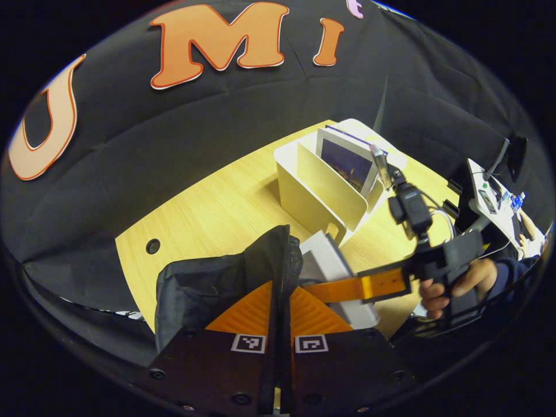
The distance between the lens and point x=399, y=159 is 0.469 m.
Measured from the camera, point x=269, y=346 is 0.062 m away.
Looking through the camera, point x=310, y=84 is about 0.560 m away.
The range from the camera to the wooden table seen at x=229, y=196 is 0.575 m.
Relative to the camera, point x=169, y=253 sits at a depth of 0.455 m.
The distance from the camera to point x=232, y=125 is 0.531 m.
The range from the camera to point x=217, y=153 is 0.585 m.
